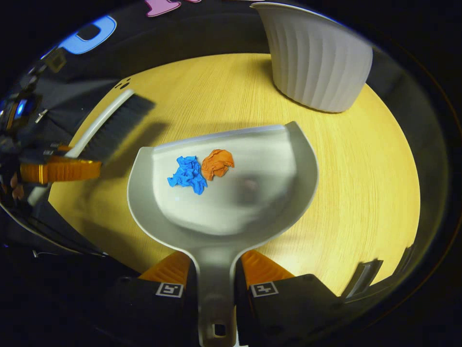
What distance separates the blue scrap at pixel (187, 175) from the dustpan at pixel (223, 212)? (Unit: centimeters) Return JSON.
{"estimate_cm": 7}

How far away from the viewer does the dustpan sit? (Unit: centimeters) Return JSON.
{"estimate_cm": 16}

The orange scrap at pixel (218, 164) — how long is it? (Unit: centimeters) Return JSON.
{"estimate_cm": 4}

